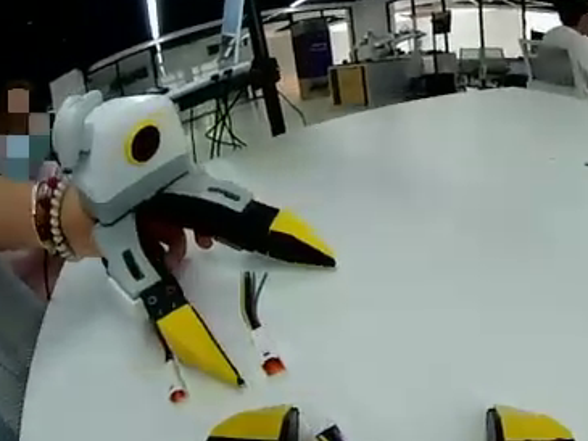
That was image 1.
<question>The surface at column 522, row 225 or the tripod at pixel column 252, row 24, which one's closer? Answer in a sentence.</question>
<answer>Between the tripod at pixel column 252, row 24 and the surface at column 522, row 225, the lens is nearest to the surface at column 522, row 225.</answer>
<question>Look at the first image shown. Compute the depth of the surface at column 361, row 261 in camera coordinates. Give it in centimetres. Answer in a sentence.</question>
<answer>Seen from the camera, the surface at column 361, row 261 lies at a depth of 22.2 centimetres.</answer>
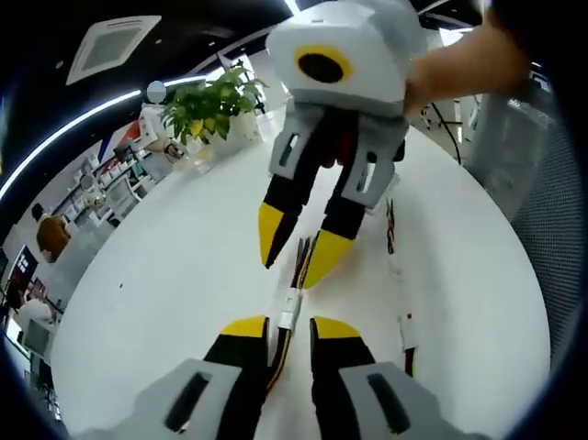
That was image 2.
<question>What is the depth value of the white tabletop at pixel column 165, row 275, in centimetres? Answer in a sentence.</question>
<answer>In this image, the depth of the white tabletop at pixel column 165, row 275 is roughly 23.3 centimetres.</answer>
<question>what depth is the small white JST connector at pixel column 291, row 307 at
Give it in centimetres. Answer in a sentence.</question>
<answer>The distance between the camera and the small white JST connector at pixel column 291, row 307 comes out to 13.7 centimetres.</answer>
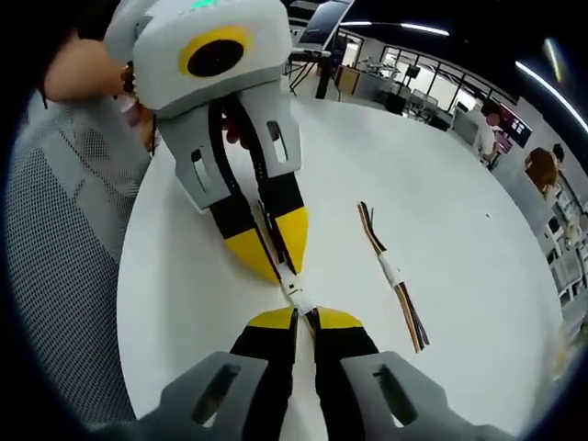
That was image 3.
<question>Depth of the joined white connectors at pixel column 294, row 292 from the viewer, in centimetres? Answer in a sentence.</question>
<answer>Along the camera's viewing axis, the joined white connectors at pixel column 294, row 292 are 13.6 centimetres out.</answer>
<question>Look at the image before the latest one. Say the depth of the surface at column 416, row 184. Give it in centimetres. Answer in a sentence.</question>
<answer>The distance from the camera to the surface at column 416, row 184 is 20.1 centimetres.</answer>
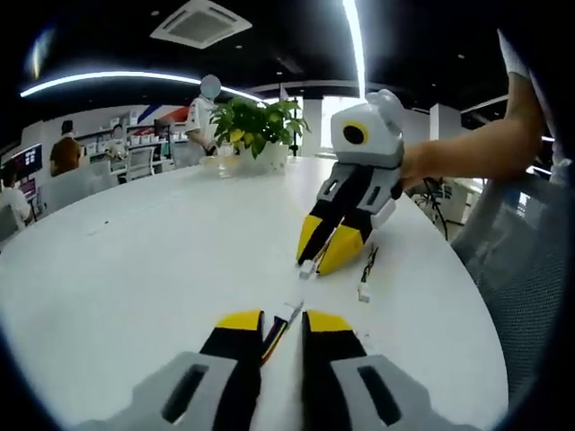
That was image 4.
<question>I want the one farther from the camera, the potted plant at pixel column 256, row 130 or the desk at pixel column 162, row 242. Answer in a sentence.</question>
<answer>Looking at the potted plant at pixel column 256, row 130 and the desk at pixel column 162, row 242, the one further back is the potted plant.</answer>
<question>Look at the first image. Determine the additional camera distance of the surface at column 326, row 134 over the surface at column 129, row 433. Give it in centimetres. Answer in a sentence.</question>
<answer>The camera's distance to the surface at column 326, row 134 is greater than its distance to the surface at column 129, row 433 by 43.9 centimetres.</answer>
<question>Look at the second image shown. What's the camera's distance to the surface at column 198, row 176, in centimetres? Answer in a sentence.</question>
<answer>The camera sees the surface at column 198, row 176 at a depth of 58.7 centimetres.</answer>
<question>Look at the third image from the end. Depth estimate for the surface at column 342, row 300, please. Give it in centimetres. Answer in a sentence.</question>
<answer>In camera coordinates, the surface at column 342, row 300 has a depth of 13.6 centimetres.</answer>
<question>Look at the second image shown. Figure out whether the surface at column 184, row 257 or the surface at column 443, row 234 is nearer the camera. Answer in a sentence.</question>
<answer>Measured from the camera, the closer of the surface at column 443, row 234 and the surface at column 184, row 257 is the surface at column 443, row 234.</answer>
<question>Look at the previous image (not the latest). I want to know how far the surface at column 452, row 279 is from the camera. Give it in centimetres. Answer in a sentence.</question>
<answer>From where the picture was taken, the surface at column 452, row 279 is about 16.5 centimetres away.</answer>
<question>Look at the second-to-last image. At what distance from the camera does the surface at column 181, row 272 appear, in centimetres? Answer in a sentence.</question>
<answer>By my estimate, the surface at column 181, row 272 is 13.0 centimetres from the camera.</answer>
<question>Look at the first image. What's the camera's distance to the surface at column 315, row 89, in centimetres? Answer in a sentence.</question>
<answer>The surface at column 315, row 89 sits 575.2 centimetres from the camera.</answer>
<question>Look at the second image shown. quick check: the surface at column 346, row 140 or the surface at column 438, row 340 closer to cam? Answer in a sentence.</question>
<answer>Between the surface at column 346, row 140 and the surface at column 438, row 340, the one that comes first in depth is the surface at column 438, row 340.</answer>
